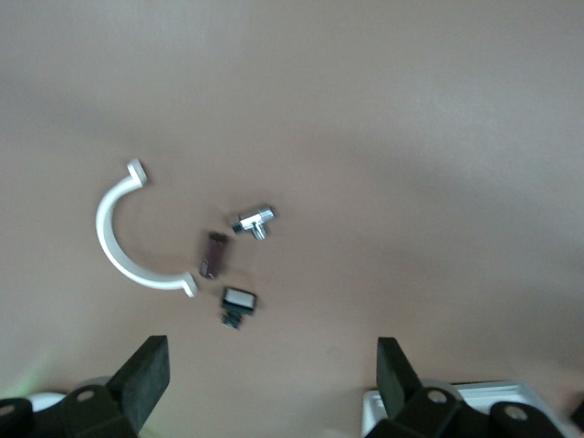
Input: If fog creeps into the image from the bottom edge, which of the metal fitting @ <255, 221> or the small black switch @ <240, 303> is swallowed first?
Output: The small black switch.
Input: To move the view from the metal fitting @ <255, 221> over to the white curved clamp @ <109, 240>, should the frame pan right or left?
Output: Left.
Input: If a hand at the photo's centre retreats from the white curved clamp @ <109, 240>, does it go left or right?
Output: Right.
